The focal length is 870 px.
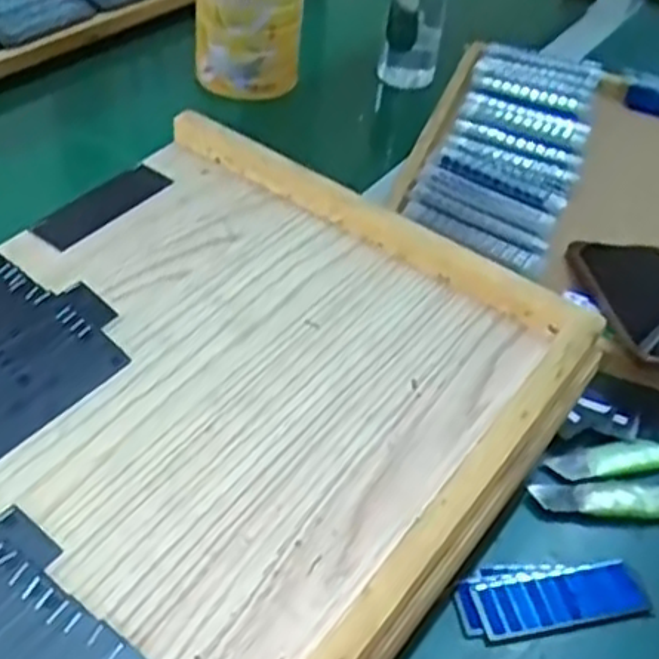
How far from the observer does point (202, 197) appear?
0.54m

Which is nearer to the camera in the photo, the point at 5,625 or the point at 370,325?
the point at 5,625

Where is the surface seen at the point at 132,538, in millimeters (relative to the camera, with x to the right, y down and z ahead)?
(-83, 87, 365)

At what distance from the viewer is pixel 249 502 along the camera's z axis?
38.1 cm

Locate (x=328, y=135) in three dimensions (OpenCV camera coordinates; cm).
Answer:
(-0.3, -32.0, 142.8)

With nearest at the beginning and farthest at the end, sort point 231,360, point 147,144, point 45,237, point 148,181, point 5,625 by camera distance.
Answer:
point 5,625, point 231,360, point 45,237, point 148,181, point 147,144

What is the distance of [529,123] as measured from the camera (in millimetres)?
771

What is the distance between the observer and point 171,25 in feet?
3.11

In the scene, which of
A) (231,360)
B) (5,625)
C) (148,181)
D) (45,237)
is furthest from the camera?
(148,181)

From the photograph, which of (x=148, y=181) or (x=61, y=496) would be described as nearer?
(x=61, y=496)

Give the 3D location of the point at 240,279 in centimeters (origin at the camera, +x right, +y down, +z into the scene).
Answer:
(-5.0, -2.8, 48.7)

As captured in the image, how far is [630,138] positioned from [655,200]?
0.12 m

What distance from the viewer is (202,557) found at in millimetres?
359

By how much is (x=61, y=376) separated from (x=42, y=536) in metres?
0.09

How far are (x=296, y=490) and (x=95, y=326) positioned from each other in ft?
0.45

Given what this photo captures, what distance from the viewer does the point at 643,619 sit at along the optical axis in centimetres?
46.0

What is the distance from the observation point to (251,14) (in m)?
0.76

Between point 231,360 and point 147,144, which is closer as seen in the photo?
point 231,360

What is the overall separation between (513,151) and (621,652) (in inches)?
16.66

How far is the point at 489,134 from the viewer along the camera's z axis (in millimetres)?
747

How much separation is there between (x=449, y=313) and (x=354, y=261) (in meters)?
0.07

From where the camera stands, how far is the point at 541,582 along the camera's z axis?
0.47 metres

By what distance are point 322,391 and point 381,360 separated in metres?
0.04
